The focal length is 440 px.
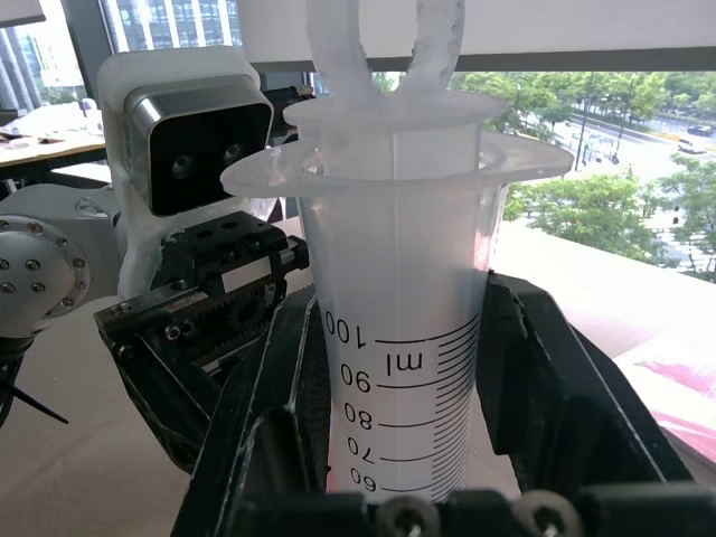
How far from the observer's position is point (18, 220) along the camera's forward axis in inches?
7.66

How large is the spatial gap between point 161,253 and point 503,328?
12.7 cm

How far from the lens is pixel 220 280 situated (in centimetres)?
14.4

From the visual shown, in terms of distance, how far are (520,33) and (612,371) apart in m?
0.78

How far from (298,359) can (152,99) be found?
0.09 metres

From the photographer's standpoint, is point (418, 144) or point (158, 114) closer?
point (418, 144)

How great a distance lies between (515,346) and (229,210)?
0.417 feet

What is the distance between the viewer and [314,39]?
6.7 centimetres

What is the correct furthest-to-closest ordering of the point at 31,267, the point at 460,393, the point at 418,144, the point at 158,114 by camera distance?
the point at 31,267 > the point at 158,114 > the point at 460,393 > the point at 418,144

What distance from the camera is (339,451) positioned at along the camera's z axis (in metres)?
0.10

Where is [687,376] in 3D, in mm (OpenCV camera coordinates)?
(285, 91, 368)

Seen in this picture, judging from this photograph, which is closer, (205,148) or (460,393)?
(460,393)

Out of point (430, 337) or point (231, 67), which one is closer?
point (430, 337)

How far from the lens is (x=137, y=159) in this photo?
12.9 cm

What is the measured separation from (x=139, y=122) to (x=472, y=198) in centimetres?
9.7

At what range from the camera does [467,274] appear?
0.242 ft

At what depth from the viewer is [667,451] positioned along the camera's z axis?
0.06 meters

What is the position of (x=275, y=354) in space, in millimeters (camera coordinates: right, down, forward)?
(-12, 13, 69)

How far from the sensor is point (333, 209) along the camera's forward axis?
0.07 m

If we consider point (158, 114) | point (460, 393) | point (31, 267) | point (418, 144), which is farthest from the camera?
point (31, 267)

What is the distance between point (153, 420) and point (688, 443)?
14.33 inches

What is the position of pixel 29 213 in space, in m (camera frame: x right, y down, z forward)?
(-0.147, -0.026, 0.197)

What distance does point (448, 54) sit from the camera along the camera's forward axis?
68 millimetres
